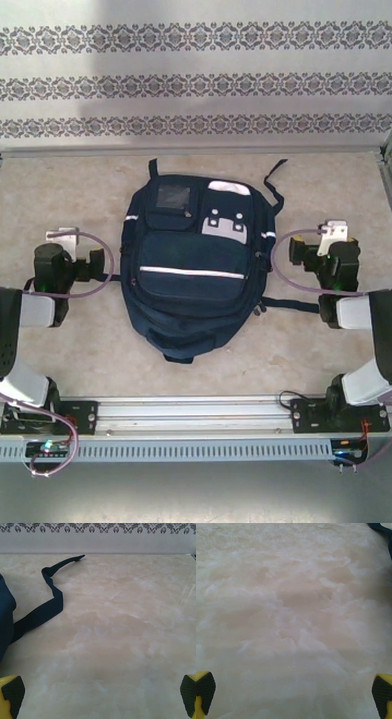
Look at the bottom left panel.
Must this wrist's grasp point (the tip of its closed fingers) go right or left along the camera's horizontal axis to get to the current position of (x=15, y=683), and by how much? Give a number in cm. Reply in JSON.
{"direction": "left", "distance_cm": 4.8}

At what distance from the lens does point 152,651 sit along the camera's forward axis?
0.664ft

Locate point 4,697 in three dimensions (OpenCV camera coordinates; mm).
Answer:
(-45, 37, 78)

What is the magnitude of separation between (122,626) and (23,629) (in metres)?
0.137

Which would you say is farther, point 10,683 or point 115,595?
point 115,595

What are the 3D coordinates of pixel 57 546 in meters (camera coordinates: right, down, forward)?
(-0.106, -0.194, 0.421)

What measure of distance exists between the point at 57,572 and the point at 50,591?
0.064 meters

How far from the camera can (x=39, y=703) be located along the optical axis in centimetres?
16.0

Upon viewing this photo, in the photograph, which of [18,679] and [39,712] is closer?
[18,679]

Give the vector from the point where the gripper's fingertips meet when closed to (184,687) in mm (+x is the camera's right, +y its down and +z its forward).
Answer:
(46, 2, -3)

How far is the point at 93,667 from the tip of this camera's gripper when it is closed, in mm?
96

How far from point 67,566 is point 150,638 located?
0.783 feet

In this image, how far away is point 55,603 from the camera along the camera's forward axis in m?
0.248

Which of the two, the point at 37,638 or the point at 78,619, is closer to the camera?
the point at 37,638

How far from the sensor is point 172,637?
218 millimetres

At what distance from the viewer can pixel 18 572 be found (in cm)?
33.4

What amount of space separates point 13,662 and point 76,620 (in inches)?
3.82

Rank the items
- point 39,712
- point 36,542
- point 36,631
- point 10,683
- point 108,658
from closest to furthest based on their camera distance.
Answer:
point 10,683, point 39,712, point 108,658, point 36,631, point 36,542

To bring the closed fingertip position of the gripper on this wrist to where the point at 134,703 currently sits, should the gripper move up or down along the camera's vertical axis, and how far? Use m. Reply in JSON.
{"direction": "down", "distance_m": 0.047}

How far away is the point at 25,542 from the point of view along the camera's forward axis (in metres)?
0.413

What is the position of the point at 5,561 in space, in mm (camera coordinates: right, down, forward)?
(-207, -134, 365)

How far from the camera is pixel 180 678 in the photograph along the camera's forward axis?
17.8cm

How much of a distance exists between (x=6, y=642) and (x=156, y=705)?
16.6cm

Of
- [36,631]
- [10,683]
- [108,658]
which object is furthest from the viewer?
[36,631]

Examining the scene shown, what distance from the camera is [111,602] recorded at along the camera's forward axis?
0.881ft

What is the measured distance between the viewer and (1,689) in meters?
0.076

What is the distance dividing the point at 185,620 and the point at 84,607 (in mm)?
157
